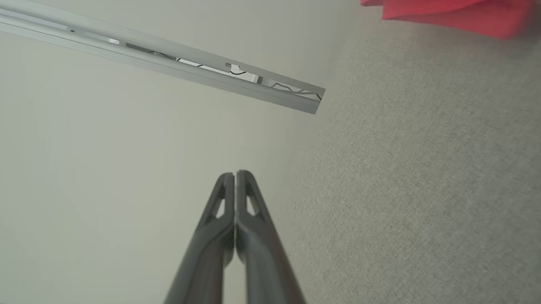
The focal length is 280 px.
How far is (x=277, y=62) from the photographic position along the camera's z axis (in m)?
0.680

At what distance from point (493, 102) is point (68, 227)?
970 millimetres

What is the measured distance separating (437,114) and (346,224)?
117 millimetres

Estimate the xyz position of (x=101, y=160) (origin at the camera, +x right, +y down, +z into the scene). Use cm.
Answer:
(-45.0, 2.1, 70.7)

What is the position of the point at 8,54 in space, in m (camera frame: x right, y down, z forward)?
(-0.601, -0.226, 0.575)

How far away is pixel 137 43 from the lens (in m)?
0.618

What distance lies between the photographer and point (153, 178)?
749 millimetres

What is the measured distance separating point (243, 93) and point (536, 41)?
1.908 ft

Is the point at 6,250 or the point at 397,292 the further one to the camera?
the point at 6,250

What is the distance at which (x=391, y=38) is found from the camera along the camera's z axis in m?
0.281

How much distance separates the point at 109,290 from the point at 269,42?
922mm

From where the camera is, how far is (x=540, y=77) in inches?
5.99

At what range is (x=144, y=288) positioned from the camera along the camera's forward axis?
0.895 meters

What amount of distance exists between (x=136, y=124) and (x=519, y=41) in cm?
70.3

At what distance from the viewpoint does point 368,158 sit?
0.261 m

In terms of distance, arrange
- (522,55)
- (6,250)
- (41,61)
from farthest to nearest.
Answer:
(6,250) > (41,61) > (522,55)

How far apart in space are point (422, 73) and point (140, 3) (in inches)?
23.47

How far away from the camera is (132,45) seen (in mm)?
622

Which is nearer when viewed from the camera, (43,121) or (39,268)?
(43,121)

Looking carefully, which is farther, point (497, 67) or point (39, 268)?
point (39, 268)

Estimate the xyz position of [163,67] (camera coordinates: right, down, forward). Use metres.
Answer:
(-0.253, -0.200, 0.647)

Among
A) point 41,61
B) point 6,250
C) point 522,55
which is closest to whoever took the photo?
point 522,55

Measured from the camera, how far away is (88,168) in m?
0.710
